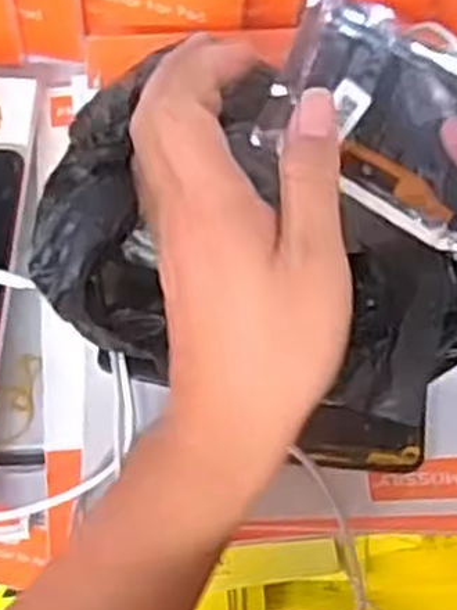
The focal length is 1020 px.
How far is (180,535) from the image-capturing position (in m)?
0.382

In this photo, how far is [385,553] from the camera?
896mm

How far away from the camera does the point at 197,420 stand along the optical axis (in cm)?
39.4

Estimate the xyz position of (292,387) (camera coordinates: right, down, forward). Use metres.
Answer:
(0.025, 0.032, 0.392)

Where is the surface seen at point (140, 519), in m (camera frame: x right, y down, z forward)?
(-0.033, 0.081, 0.381)

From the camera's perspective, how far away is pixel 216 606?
88.2 cm

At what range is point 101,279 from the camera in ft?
1.636

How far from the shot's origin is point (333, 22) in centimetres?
42.6

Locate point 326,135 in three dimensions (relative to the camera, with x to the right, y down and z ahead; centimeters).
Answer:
(3.8, -6.6, 39.8)

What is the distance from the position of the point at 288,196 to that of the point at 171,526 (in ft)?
0.439

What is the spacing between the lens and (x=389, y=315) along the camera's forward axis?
0.436 meters

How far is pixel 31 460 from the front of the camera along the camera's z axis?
530mm

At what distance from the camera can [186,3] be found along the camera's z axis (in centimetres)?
57.6
